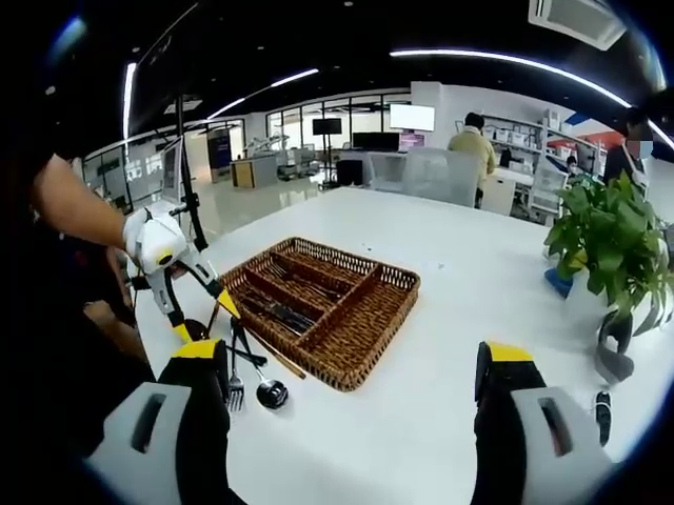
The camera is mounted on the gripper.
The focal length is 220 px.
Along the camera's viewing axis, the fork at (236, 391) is 236 millimetres out.
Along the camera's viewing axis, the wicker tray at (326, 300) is 423 millimetres out.
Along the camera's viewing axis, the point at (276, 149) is 5454 millimetres out.
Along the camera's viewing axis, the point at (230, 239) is 702 millimetres out.
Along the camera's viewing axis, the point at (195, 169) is 5262 millimetres out.
